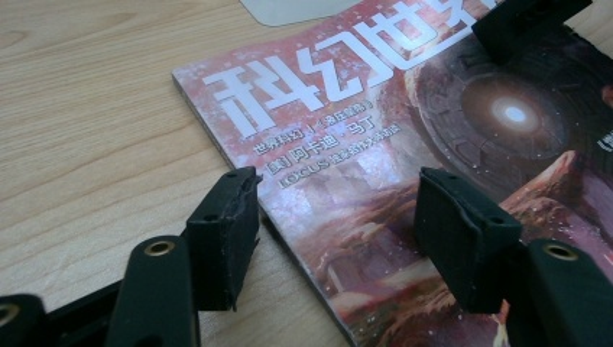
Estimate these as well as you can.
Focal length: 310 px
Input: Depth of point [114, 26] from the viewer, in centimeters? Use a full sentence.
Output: Point [114, 26] is at a depth of 16.6 cm.
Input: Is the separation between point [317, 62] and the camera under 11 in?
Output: yes
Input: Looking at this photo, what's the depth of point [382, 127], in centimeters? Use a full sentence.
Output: In this image, the depth of point [382, 127] is roughly 12.7 cm.
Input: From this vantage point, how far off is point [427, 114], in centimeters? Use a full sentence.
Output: The depth of point [427, 114] is 13.4 cm.
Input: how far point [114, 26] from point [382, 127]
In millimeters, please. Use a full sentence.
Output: The distance separating point [114, 26] and point [382, 127] is roughly 152 mm.
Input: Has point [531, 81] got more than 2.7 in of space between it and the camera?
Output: yes
